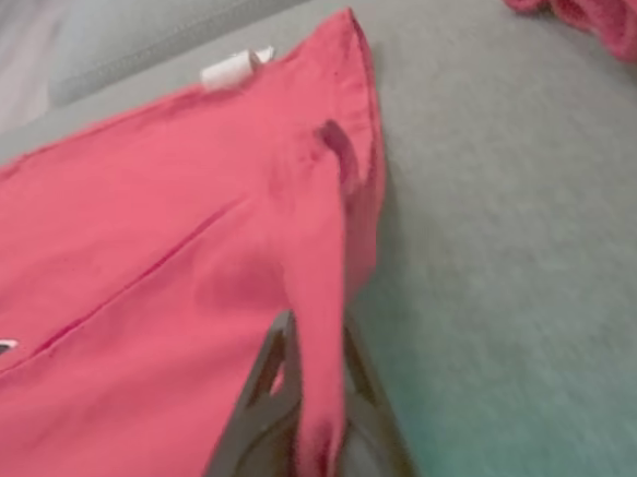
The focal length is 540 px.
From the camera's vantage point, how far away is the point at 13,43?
1.910m

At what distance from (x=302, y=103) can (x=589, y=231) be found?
128mm

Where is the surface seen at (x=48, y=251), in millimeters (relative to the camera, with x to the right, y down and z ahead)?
(-112, 5, 220)

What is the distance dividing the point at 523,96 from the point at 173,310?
146 millimetres

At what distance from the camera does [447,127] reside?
20.3 cm

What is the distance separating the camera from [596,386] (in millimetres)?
128

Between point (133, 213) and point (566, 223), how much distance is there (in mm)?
160

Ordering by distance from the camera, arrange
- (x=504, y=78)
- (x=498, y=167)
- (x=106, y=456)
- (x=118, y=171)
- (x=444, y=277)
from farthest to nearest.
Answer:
(x=118, y=171), (x=504, y=78), (x=498, y=167), (x=444, y=277), (x=106, y=456)

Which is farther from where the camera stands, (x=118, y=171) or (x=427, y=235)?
(x=118, y=171)

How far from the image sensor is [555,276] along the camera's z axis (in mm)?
149

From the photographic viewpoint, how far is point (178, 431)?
135 millimetres

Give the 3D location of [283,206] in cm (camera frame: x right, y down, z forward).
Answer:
(-1.1, -1.0, 17.4)

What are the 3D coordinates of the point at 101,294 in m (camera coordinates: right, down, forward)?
(-0.078, 0.020, 0.190)

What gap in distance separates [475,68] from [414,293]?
111 mm

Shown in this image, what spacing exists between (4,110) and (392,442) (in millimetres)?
1726

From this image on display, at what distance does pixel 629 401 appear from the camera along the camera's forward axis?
0.124 metres

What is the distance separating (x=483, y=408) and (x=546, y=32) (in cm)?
16.5

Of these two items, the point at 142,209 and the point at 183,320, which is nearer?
the point at 183,320

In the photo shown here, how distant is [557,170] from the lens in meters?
0.173

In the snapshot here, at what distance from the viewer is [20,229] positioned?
243 mm

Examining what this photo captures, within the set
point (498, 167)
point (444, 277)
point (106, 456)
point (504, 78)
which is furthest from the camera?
point (504, 78)

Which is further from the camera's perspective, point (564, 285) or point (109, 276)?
point (109, 276)

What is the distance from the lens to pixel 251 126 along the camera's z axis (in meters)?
0.236
